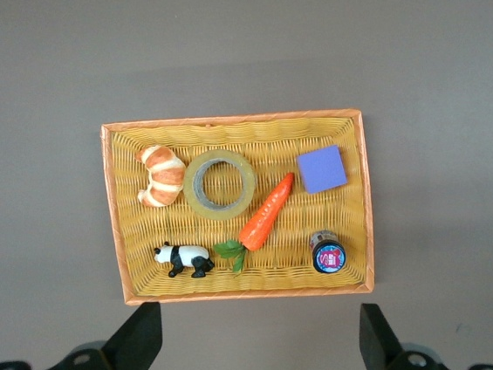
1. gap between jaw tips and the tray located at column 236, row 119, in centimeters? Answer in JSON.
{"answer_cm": 38.7}
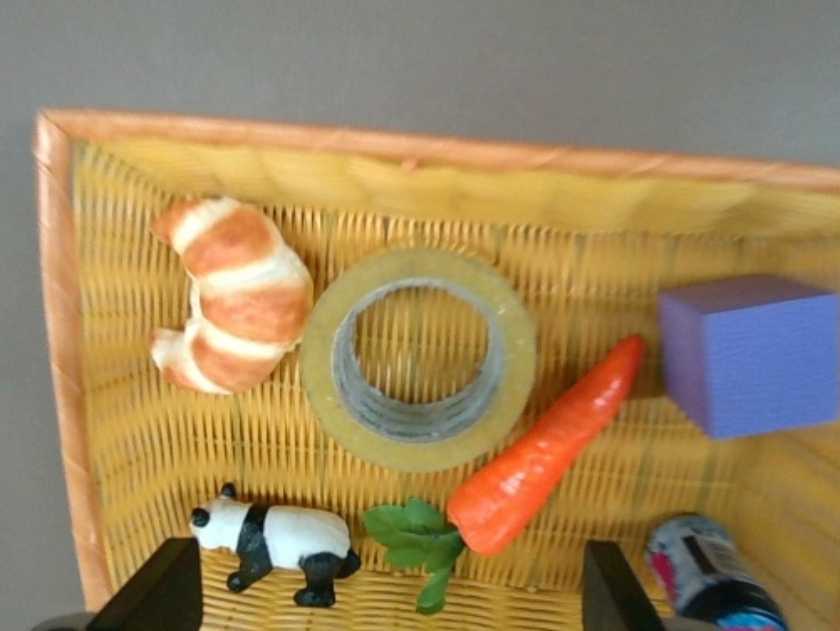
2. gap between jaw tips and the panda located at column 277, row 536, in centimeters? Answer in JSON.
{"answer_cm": 20.8}
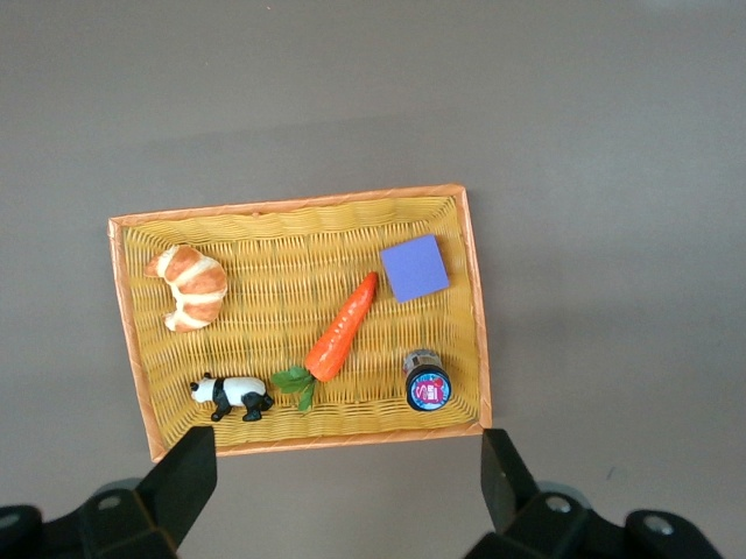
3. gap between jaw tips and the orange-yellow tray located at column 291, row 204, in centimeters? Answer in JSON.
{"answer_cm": 36.5}
